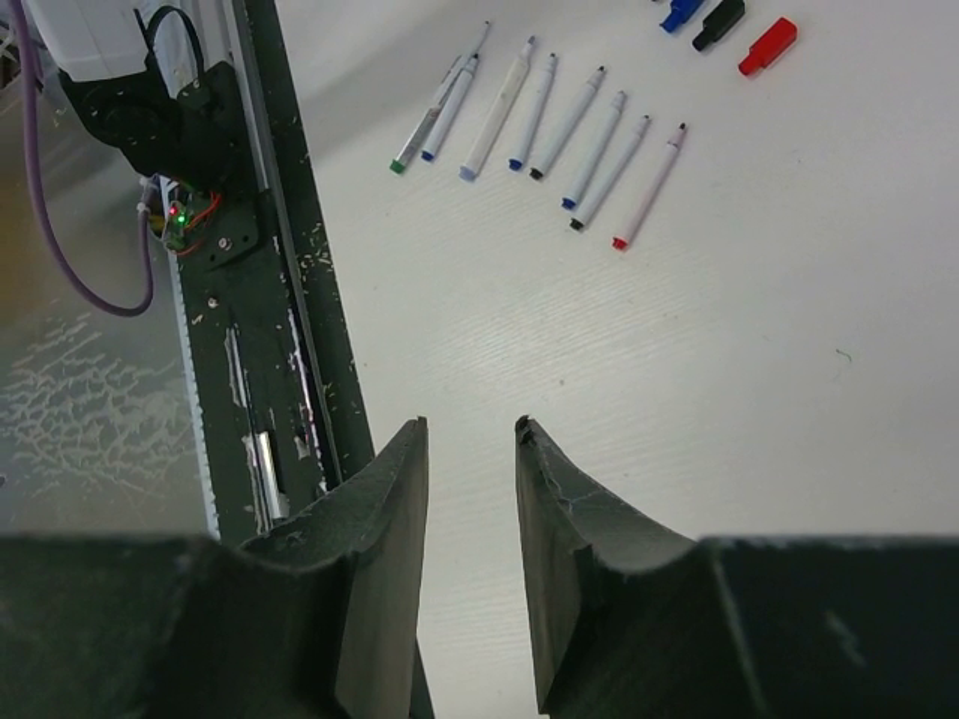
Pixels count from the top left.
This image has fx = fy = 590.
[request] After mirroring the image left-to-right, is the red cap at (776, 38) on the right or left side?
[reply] left
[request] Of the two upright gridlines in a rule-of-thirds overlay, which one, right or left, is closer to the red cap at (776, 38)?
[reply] right
